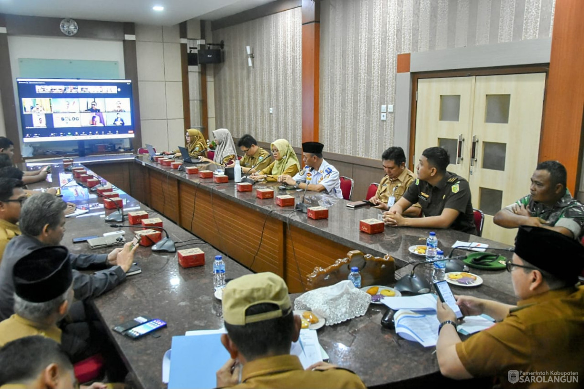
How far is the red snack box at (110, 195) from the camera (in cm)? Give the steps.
Opposite edges: (101, 195), (119, 193)
Real size ≈ 14.5 cm
Size in pixels = √((119 - 101)² + (195 - 193)²) = 18 px
Focal length ≈ 440 px
Depth = focal length × real size / size in pixels = 440 × 14.5 / 18 = 354.4 cm
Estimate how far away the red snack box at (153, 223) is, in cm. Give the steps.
Opposite edges: (141, 222), (163, 223)
Real size ≈ 13.9 cm
Size in pixels = √((163 - 141)² + (223 - 222)²) = 22 px
Depth = focal length × real size / size in pixels = 440 × 13.9 / 22 = 278.0 cm
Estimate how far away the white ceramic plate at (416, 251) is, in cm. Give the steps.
Opposite edges: (408, 250), (426, 250)
Real size ≈ 9.4 cm
Size in pixels = 426 - 408 = 18 px
Depth = focal length × real size / size in pixels = 440 × 9.4 / 18 = 229.8 cm
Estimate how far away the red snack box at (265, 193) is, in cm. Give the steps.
Opposite edges: (256, 193), (274, 193)
Real size ≈ 14.9 cm
Size in pixels = 274 - 256 = 18 px
Depth = focal length × real size / size in pixels = 440 × 14.9 / 18 = 364.2 cm
